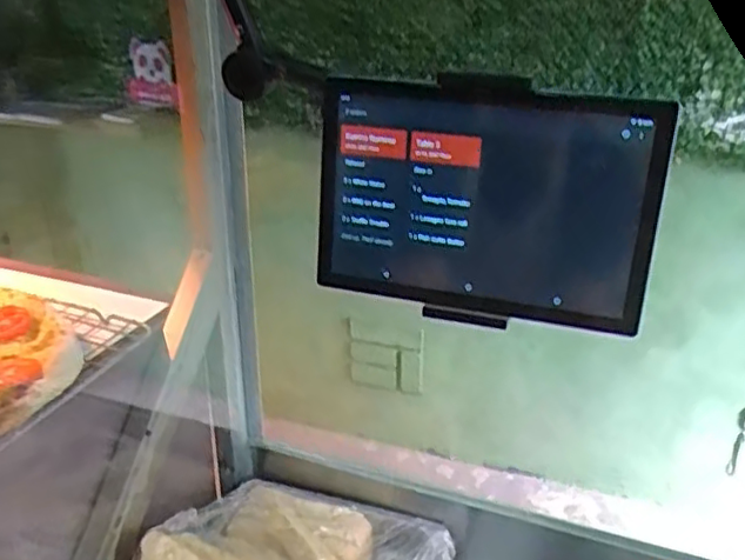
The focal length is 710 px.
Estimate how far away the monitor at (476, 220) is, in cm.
50.0
